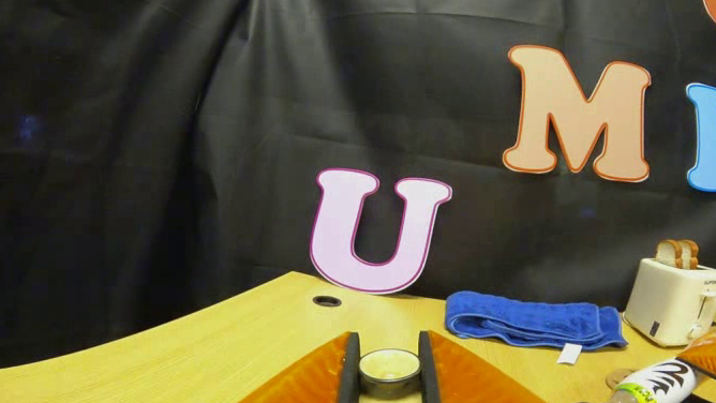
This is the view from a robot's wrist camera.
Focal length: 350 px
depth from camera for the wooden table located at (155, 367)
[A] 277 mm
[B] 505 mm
[A] 277 mm

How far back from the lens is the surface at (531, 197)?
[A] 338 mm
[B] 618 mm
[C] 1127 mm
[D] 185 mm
[B] 618 mm

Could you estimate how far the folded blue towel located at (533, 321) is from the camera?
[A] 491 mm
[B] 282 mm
[A] 491 mm

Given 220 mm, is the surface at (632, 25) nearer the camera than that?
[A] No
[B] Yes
[A] No

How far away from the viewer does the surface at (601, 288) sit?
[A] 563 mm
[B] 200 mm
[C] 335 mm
[A] 563 mm

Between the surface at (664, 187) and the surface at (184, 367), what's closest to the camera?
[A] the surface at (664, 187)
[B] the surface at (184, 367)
[B] the surface at (184, 367)

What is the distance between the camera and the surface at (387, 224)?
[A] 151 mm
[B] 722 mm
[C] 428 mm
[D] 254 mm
[B] 722 mm

